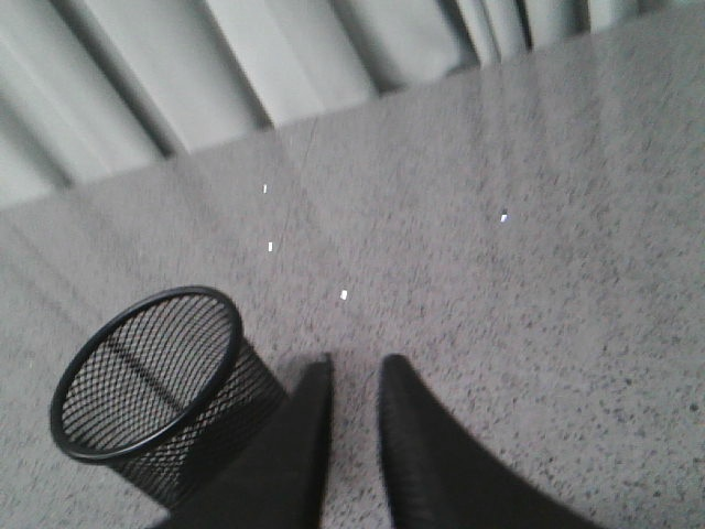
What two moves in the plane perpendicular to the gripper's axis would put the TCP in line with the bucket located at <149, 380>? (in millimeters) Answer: 107 left and 91 down
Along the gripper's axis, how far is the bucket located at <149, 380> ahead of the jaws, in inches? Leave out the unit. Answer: 5.7
